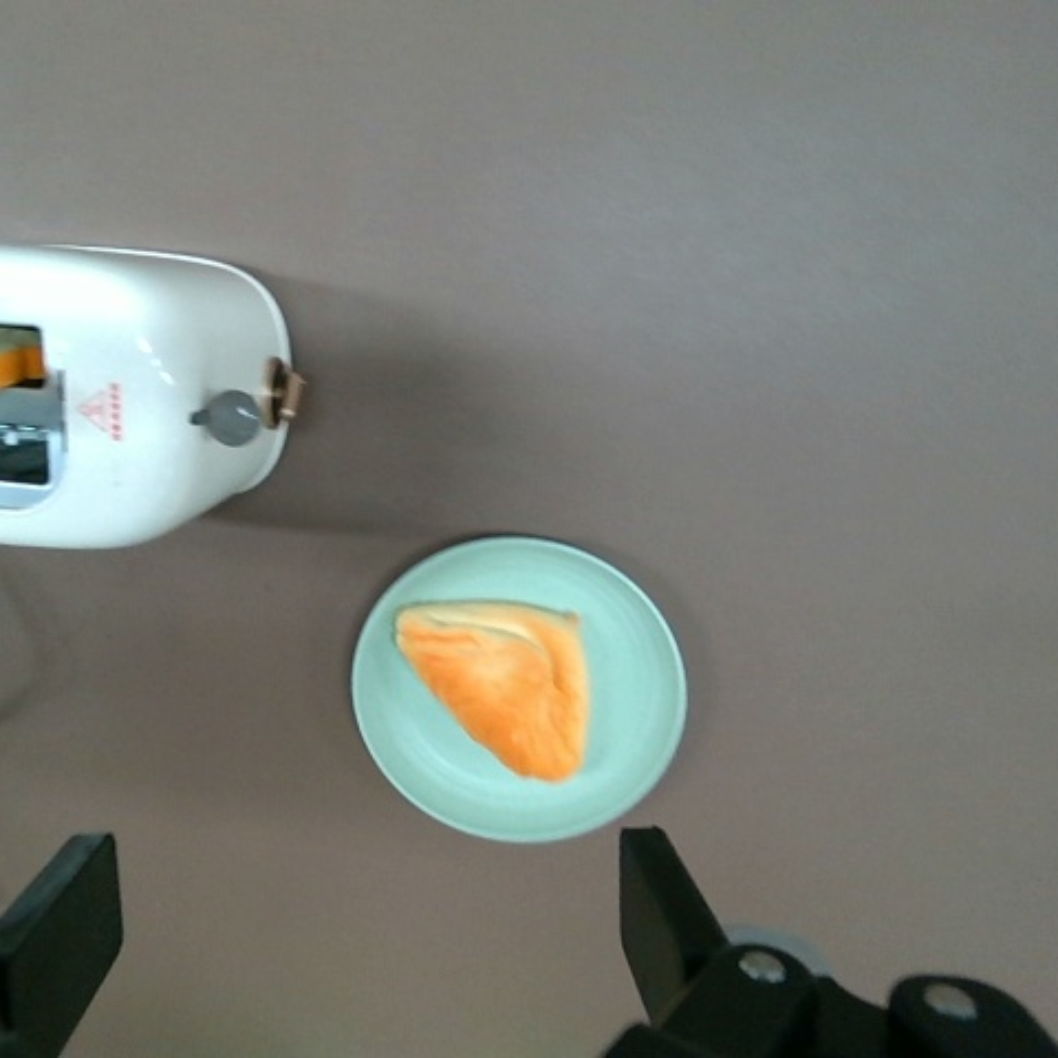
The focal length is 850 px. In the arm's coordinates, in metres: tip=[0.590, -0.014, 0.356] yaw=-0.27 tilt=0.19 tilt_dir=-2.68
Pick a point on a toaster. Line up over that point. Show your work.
Toaster: pixel (164, 402)
Where the gripper would land: (501, 467)
Offset right in the image ≈ -0.129 m
Offset up in the image ≈ 0.056 m
Image right, in the arm's axes = (cos(yaw), sin(yaw)) = (cos(-0.27), sin(-0.27)) = (0.964, -0.267)
Image up, in the arm's axes = (-sin(yaw), cos(yaw)) = (0.267, 0.964)
Move = offset right · image right + offset up · image up = -0.129 · (0.964, -0.267) + 0.056 · (0.267, 0.964) = (-0.109, 0.088) m
Target = tip + move = (0.590, -0.014) + (-0.109, 0.088) = (0.481, 0.074) m
Length of the move = √((-0.109)² + 0.088²) = 0.140 m
Lined up before the move (within 0.02 m)? 0.140 ≥ 0.02, so no
